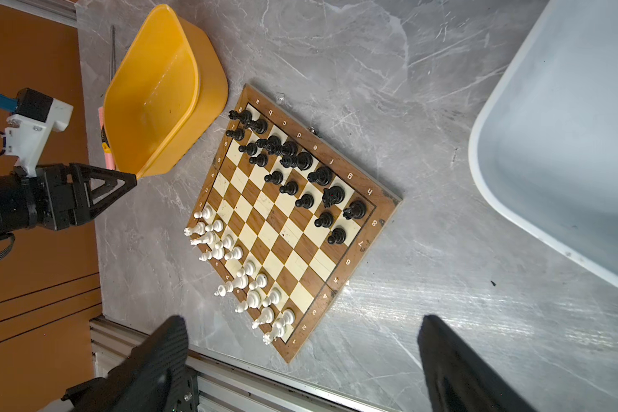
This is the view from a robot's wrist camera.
To get the white tray near (605, 144) straight ahead of the gripper, up or down in its camera view?
up
Along the direction of approach, how far does the white tray near (605, 144) lie ahead of the tips? Answer in centimetres.
12.4
Estimate how far the white tray near (605, 144) sits to the left or right of the gripper tips. Answer in centimetres.
22.1 to the right
